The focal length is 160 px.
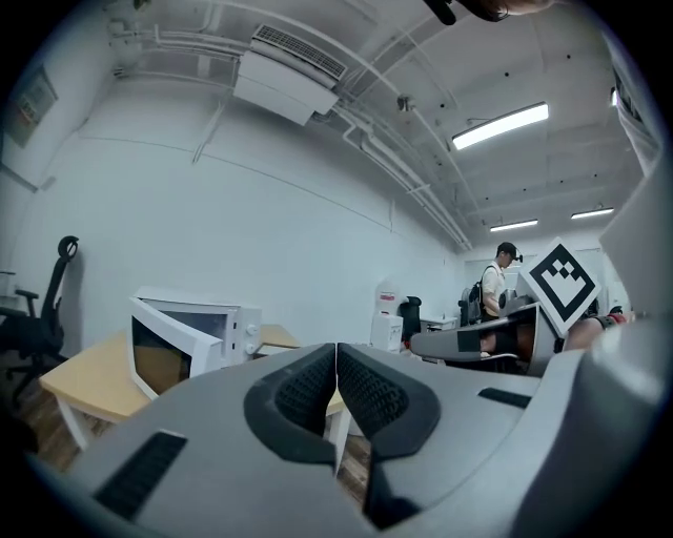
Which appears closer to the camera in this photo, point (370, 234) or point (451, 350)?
point (451, 350)

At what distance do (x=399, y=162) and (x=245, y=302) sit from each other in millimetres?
2560

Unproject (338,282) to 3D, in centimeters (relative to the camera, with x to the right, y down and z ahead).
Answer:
(0.7, 17.8, 191.0)

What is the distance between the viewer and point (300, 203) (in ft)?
5.531

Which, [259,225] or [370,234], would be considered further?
[370,234]

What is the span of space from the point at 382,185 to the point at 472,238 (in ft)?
15.278

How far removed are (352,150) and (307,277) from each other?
7.256ft

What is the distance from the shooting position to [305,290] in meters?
1.655

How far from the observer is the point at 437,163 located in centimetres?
299.7

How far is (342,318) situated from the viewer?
6.273 feet

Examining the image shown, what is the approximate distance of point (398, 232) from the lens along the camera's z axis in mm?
2792

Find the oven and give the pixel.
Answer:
[189, 339]

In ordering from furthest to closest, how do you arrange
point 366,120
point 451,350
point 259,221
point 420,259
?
1. point 420,259
2. point 366,120
3. point 259,221
4. point 451,350

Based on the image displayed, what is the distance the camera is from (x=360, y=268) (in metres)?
2.146

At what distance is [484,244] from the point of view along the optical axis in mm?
4423

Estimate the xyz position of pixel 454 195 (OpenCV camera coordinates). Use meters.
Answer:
(3.329, -2.034, 3.710)

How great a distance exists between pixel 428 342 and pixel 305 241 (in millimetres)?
1654

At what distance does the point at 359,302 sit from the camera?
6.876ft
